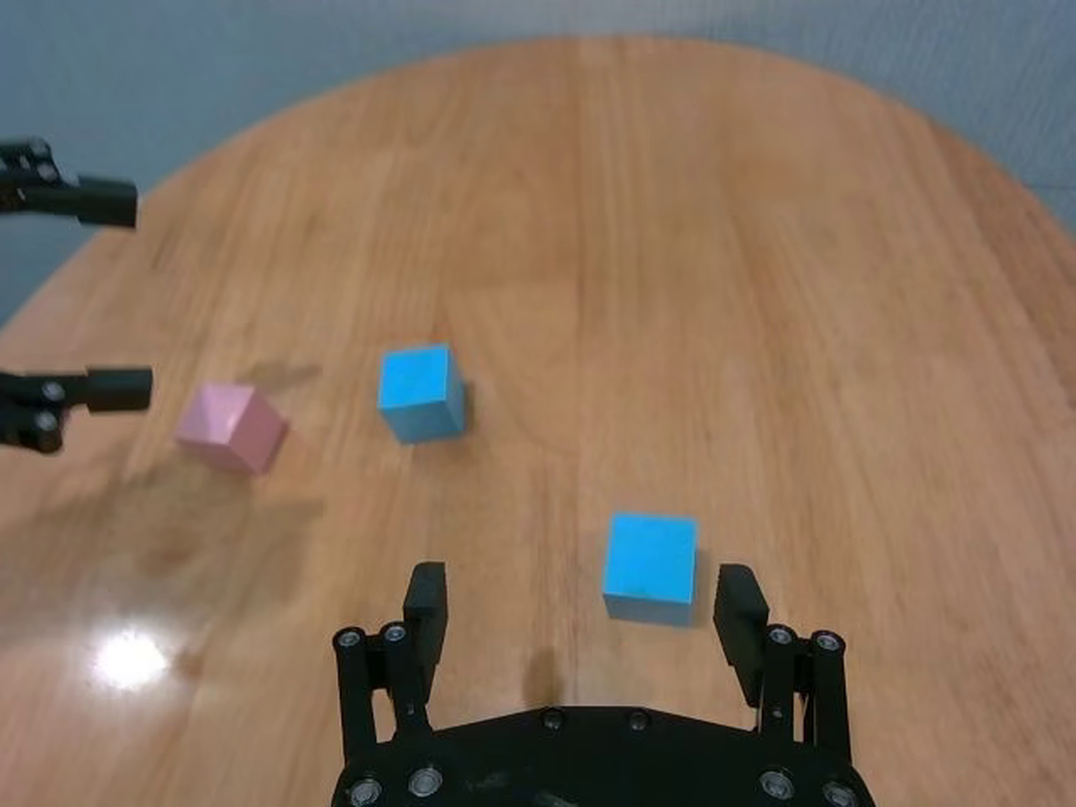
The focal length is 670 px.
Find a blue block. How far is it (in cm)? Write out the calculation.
Position in the image: (651, 567)
Edge pixels: (647, 622), (654, 515)
Apparent span = sqrt((654 - 647)^2 + (622 - 515)^2) = 107 px
Physical span: about 3.9 cm
Depth = focal length * physical span / apparent span = 670 * 3.9 / 107 = 24.4 cm
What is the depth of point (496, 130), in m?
0.432
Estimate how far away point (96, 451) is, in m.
0.338
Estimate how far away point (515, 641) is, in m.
0.249
